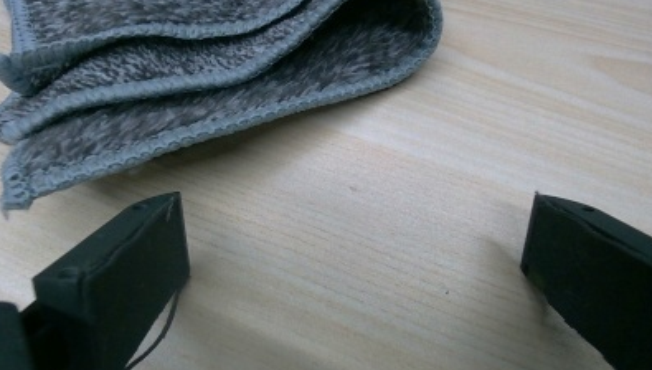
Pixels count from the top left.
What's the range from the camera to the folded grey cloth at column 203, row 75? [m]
It's about 0.110 meters away.
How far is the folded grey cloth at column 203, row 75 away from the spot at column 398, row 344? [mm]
Approximately 96 millimeters.
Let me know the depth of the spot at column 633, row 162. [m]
About 0.119 meters.
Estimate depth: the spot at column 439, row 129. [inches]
Maybe 4.9 inches.
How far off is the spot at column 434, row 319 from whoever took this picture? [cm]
Approximately 9.8 centimeters.
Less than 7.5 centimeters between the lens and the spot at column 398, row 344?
no
